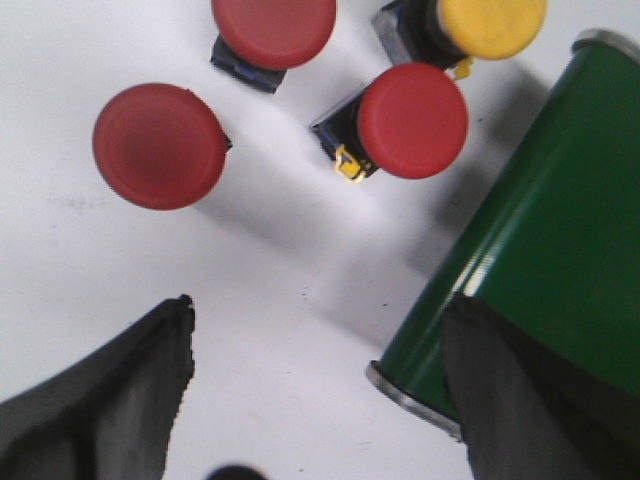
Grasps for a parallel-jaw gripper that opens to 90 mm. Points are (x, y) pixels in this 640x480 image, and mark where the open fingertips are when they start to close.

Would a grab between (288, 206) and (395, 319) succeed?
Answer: No

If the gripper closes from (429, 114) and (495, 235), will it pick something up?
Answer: No

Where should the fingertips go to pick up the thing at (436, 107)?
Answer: [[298, 58], [465, 190]]

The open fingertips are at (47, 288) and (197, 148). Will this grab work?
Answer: No

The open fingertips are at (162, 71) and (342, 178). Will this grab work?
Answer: No

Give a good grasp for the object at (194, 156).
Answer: [[149, 57], [189, 228]]

